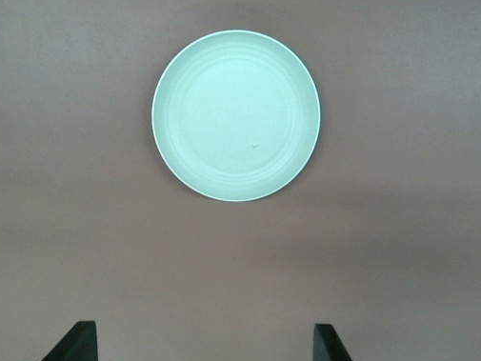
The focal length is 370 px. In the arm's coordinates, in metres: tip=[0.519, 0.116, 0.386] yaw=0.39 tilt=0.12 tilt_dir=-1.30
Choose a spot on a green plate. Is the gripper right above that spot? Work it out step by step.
Green plate: at (236, 115)
Spot straight below the gripper: (226, 178)
Offset right in the image ~ 0.014 m
Offset up in the image ~ 0.087 m
Image right, in the arm's axes = (cos(yaw), sin(yaw)) = (cos(0.39), sin(0.39)) = (0.925, 0.380)
Image up, in the arm's axes = (-sin(yaw), cos(yaw)) = (-0.380, 0.925)
Move = offset right * image right + offset up * image up = 0.014 * (0.925, 0.380) + 0.087 * (-0.380, 0.925) = (-0.020, 0.086) m
Goal = tip + move = (0.519, 0.116) + (-0.020, 0.086) = (0.499, 0.202) m
Length of the move = sqrt((-0.020)**2 + 0.086**2) = 0.088 m
Lined up (within 0.02 m)? 0.088 >= 0.02, so no
